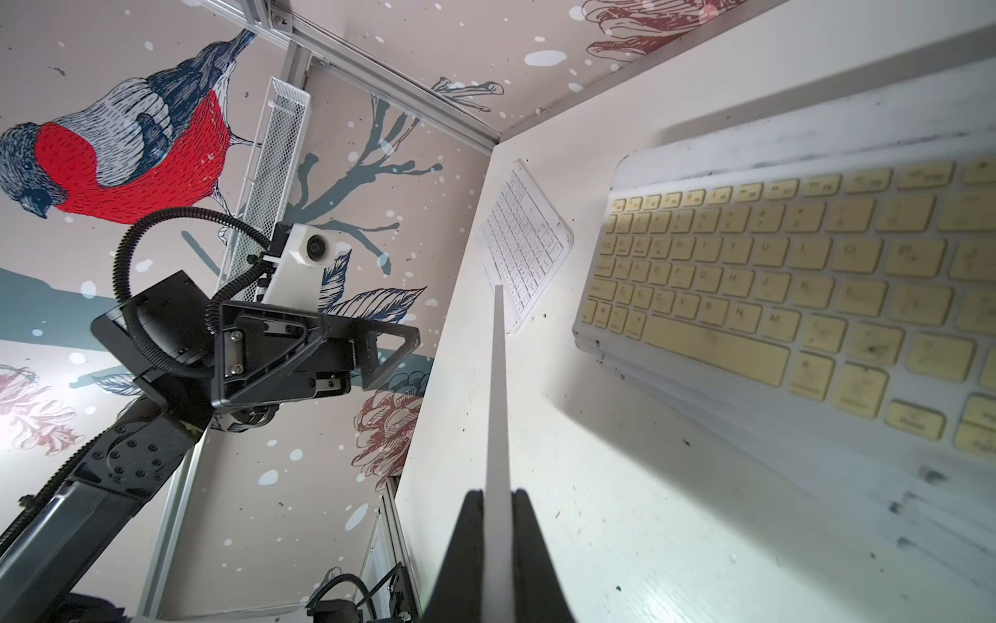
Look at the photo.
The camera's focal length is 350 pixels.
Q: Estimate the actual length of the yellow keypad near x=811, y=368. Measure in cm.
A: 2
